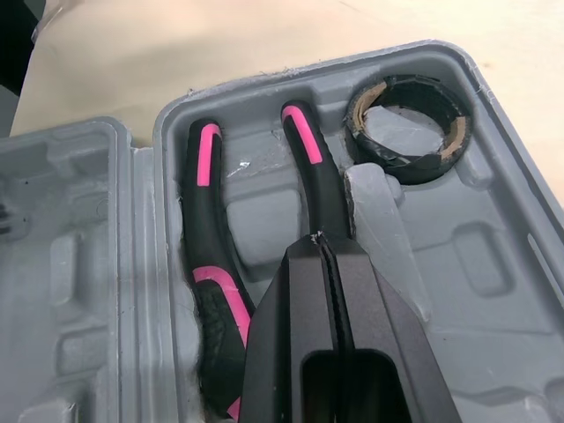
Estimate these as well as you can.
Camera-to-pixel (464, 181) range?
The camera sees pixel (464, 181) at a depth of 11.7 cm.
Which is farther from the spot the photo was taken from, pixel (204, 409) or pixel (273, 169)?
In this photo, of pixel (204, 409) and pixel (273, 169), the more distant one is pixel (273, 169).
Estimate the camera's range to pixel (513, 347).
Pixel (513, 347) is at a depth of 9.6 cm.
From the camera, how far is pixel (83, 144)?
The distance from the camera to pixel (83, 144) is 12.9 cm.
